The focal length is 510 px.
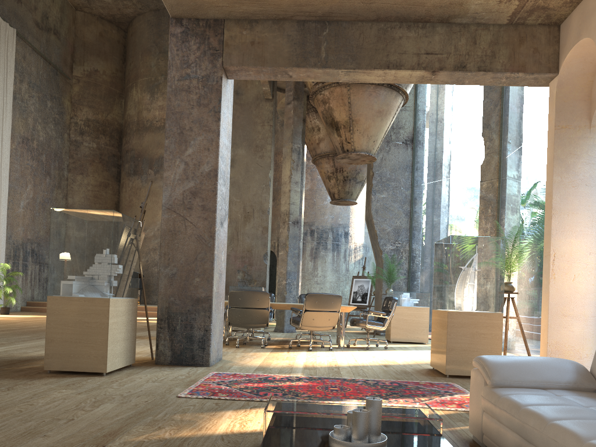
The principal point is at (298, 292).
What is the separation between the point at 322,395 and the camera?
4166 millimetres

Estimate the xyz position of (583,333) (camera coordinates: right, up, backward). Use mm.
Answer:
(3084, -438, -5526)

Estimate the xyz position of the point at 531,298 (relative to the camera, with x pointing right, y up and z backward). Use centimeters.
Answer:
(1223, -29, -2676)

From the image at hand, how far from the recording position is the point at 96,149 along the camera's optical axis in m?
20.2

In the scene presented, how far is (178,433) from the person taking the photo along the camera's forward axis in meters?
2.90

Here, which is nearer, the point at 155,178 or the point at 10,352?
the point at 10,352

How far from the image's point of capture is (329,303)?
25.5 ft

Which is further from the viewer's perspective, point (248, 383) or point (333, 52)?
point (333, 52)

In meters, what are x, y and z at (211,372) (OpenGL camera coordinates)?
(-0.87, -0.81, -5.15)

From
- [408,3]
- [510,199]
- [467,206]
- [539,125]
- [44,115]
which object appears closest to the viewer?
[408,3]

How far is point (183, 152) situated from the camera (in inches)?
223

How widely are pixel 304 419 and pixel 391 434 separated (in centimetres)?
45

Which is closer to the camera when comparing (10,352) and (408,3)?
(408,3)

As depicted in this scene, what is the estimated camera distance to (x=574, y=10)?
5227mm

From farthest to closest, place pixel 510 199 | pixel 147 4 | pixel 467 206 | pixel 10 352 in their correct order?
pixel 467 206
pixel 510 199
pixel 147 4
pixel 10 352

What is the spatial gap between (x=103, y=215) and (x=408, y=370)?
3681 centimetres

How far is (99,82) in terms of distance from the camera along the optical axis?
20250mm

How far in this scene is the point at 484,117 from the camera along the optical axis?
32.7 feet

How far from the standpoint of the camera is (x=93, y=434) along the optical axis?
2804 millimetres

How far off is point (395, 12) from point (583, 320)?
152 inches

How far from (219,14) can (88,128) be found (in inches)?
651

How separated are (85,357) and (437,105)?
27484 mm

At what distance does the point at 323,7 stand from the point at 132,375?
4.23 m
